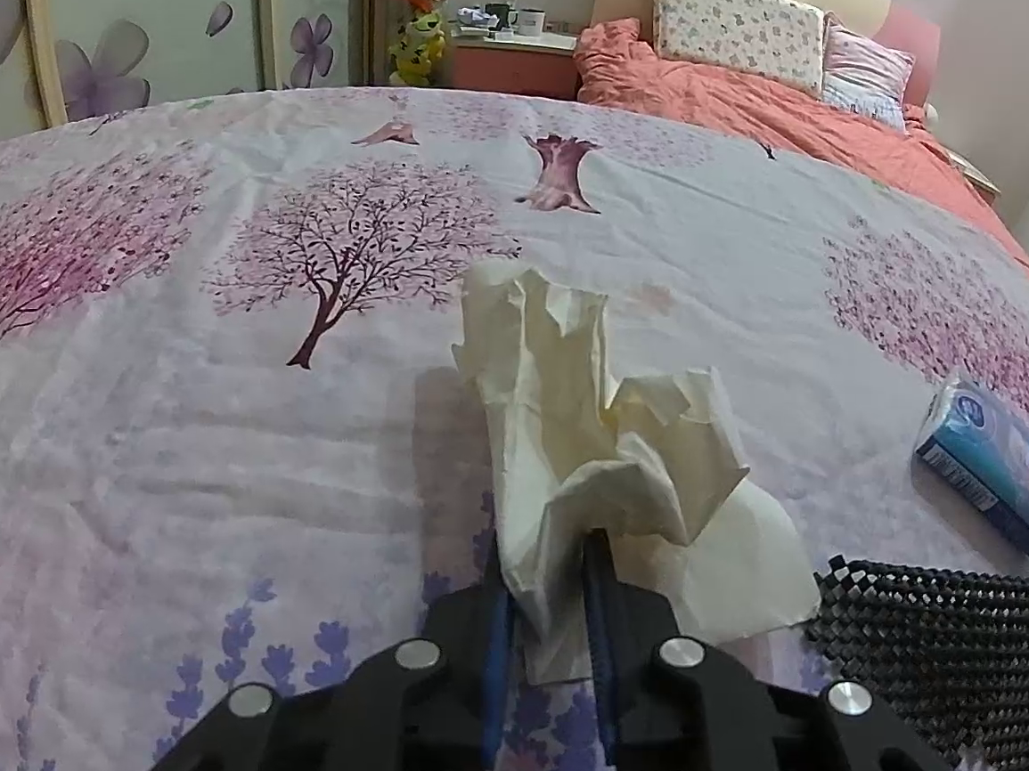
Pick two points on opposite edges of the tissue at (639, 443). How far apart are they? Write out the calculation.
Actual span ~ 5.2 cm
Edge pixels: (494, 479), (733, 421)
Span in the image = sqrt((733 - 494)**2 + (479 - 421)**2) = 246 px
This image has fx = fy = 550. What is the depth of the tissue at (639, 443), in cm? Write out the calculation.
Depth = focal length * actual span / span in the image = 550 * 5.2 / 246 = 11.6 cm
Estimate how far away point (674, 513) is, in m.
0.110
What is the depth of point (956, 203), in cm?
123.5
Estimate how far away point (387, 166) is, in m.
0.247
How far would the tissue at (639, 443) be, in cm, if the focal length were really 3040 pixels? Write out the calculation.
Depth = focal length * actual span / span in the image = 3040 * 5.2 / 246 = 64.3 cm
